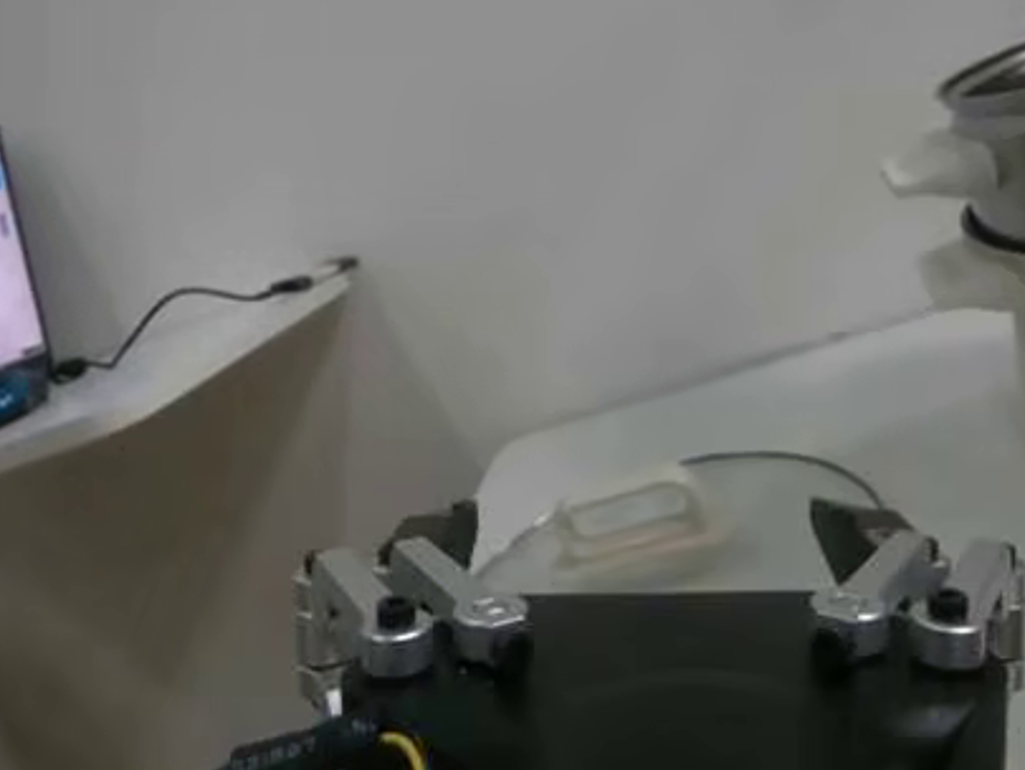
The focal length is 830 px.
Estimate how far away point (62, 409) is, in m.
0.54
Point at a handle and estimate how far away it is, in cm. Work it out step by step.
Pixel: (945, 168)
Edges: (887, 162), (996, 166)
Size in the image = √((996 - 887)² + (166 - 162)²) = 109 px
Real size ≈ 5.1 cm
Depth = focal length · real size / size in the image = 830 · 5.1 / 109 = 38.8 cm
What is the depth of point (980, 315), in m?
0.69
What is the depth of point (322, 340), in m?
0.82
